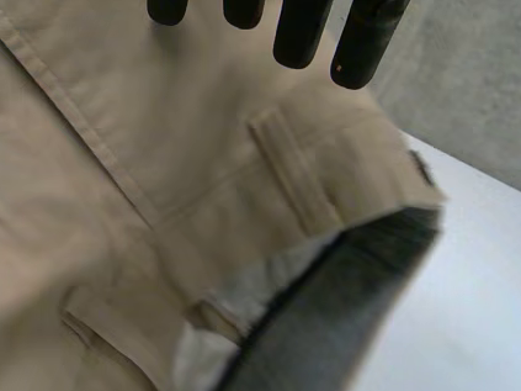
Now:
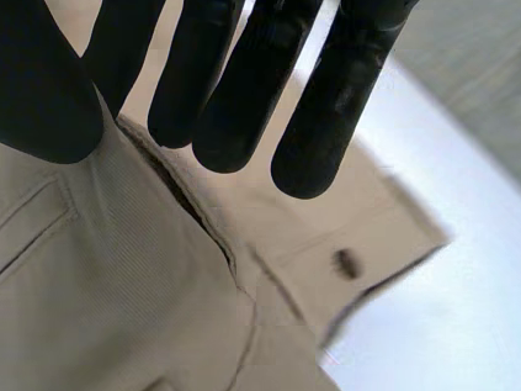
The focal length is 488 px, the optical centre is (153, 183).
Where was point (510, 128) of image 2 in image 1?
[445, 108]
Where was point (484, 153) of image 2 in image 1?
[429, 142]
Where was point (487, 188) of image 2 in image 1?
[448, 177]
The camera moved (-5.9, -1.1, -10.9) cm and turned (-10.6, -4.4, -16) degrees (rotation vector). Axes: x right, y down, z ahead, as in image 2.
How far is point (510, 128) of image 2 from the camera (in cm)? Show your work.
Same point in image 1: (445, 108)
Lens distortion: too large to triangulate
Depth by eye ≈ 60.4 cm
